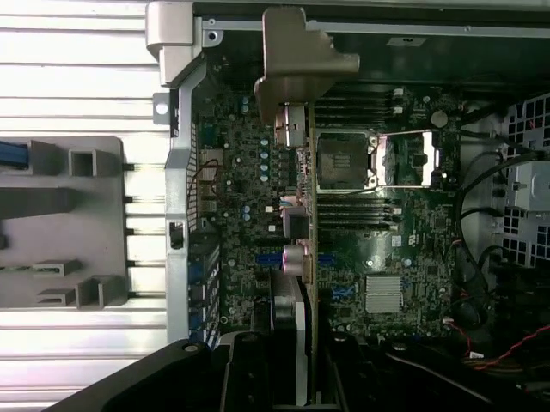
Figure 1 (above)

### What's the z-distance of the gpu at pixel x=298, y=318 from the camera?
4.6 inches.

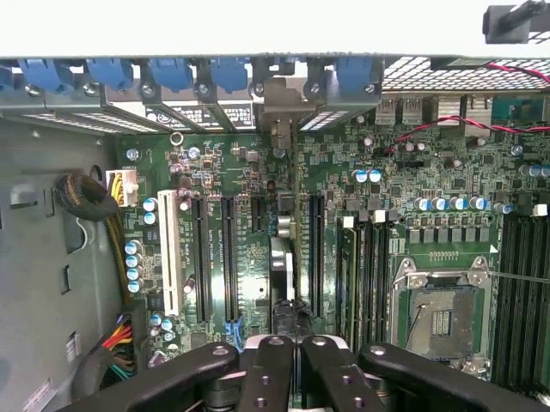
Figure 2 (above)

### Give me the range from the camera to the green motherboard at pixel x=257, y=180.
9.3 inches.

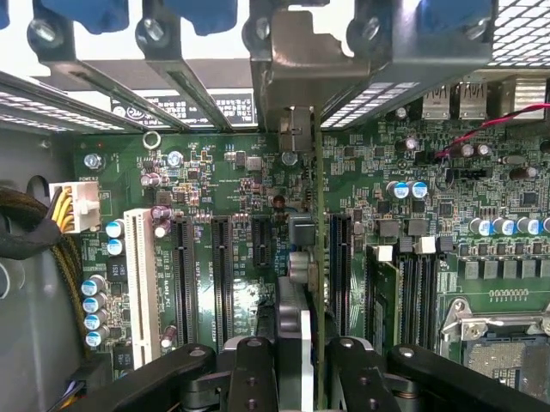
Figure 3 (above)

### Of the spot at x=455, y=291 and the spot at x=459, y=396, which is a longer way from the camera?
The spot at x=455, y=291.

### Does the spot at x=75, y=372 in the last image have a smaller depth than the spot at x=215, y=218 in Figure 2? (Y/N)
Y.

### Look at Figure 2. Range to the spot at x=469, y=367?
10.1 inches.

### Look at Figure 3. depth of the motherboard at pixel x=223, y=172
6.9 inches.

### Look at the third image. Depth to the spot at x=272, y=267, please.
7.1 inches.

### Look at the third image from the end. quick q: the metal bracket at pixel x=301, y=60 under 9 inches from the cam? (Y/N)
Y.

